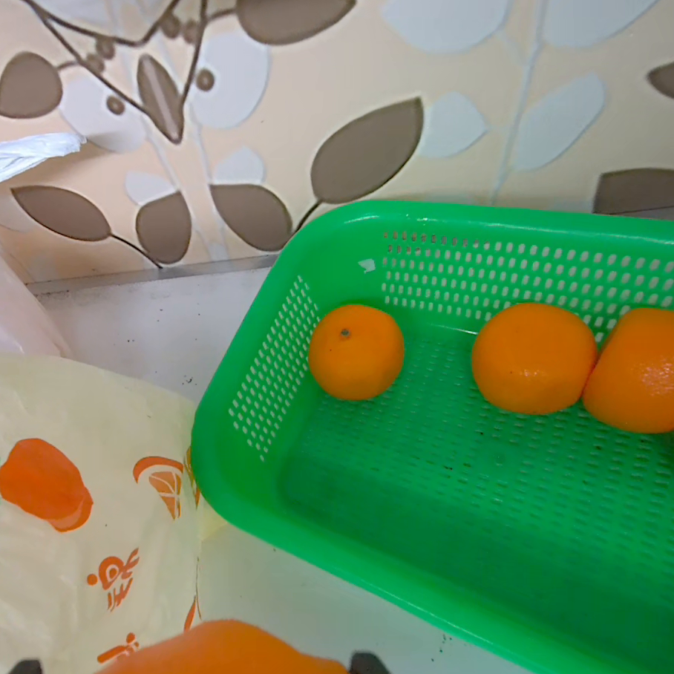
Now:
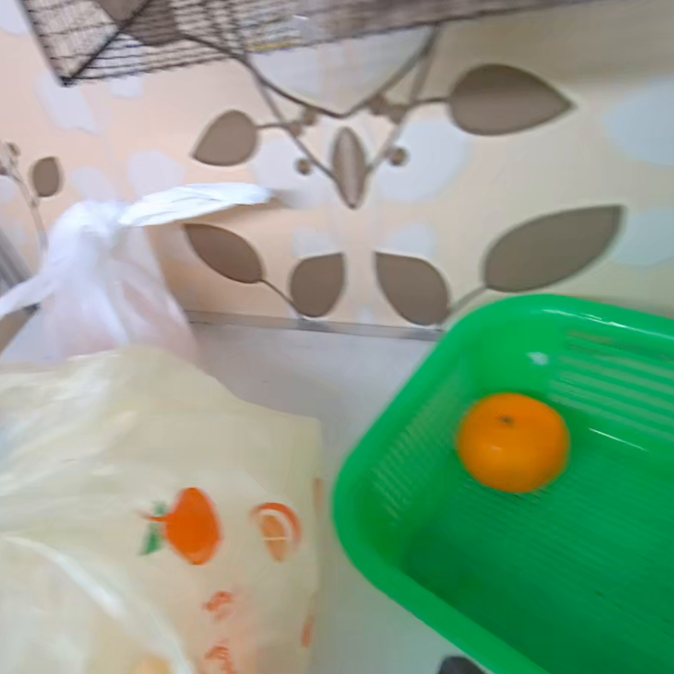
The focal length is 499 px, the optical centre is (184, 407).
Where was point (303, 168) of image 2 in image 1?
[115, 106]
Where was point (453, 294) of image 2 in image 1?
[292, 214]
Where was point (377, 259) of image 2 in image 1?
[213, 192]
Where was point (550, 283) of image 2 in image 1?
[376, 188]
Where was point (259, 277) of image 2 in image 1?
[106, 232]
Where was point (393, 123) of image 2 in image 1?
[191, 44]
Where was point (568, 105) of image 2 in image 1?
[352, 1]
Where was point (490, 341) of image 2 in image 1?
[323, 257]
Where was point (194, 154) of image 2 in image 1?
out of view
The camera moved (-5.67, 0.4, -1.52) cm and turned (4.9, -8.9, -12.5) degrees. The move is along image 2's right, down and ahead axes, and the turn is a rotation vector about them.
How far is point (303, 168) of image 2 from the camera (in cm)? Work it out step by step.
In image 1: (115, 106)
Lens distortion: small, but non-square pixels can throw off triangulation
Depth by eye ≈ 49.5 cm
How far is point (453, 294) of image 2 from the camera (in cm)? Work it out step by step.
In image 1: (292, 214)
Lens distortion: small, but non-square pixels can throw off triangulation
Depth by eye ≈ 51.9 cm
